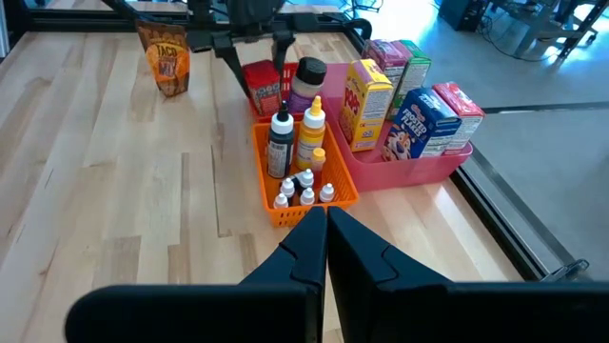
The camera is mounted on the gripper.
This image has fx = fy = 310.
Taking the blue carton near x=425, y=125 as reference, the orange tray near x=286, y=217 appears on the left side in the photo.
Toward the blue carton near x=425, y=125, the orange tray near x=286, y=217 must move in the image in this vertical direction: up.
